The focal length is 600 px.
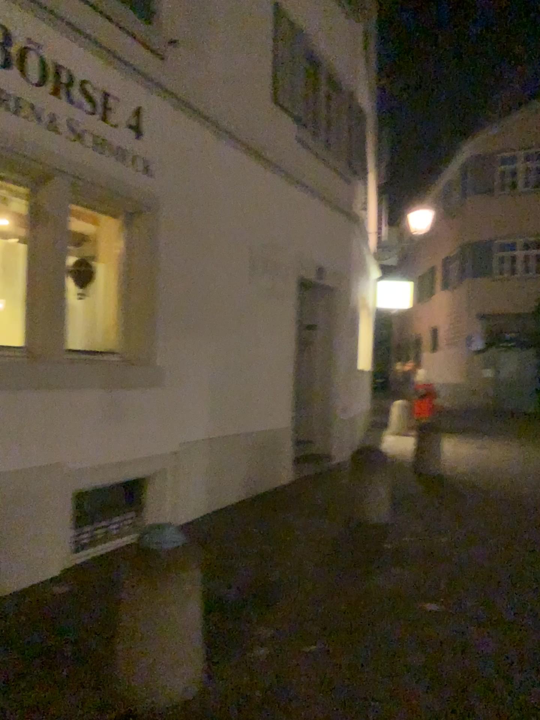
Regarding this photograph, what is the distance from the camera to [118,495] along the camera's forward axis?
4609mm

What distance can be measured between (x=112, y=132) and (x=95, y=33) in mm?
642

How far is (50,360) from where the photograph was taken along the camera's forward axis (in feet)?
13.3

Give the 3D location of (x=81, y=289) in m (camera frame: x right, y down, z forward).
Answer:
(-1.42, -0.47, 4.56)

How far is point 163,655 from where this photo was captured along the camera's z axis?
2.54 m

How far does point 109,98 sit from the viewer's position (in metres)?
4.29

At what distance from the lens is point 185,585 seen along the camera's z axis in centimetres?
263

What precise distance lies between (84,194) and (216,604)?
2843 mm

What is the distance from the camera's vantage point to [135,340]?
15.5ft

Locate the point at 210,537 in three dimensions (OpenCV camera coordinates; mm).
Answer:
(-464, 1483, 4836)

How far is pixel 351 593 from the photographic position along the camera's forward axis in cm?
381

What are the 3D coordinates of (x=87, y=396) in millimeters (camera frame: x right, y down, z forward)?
(-1250, 306, 4152)

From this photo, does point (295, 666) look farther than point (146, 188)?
No

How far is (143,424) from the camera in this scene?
473 cm

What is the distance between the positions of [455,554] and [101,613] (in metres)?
2.75

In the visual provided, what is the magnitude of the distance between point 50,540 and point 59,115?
108 inches

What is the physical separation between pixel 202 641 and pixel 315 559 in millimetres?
1672

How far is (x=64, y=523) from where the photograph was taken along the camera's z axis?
4.01m

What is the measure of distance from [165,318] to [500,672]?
3317 millimetres
